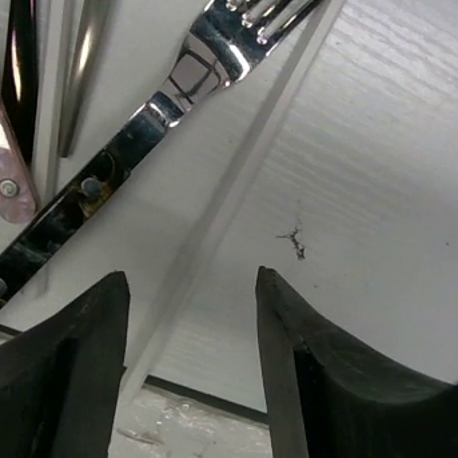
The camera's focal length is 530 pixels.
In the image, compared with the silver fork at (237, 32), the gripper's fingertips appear lower.
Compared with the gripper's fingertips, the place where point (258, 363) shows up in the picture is lower.
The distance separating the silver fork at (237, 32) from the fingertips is 8 centimeters.
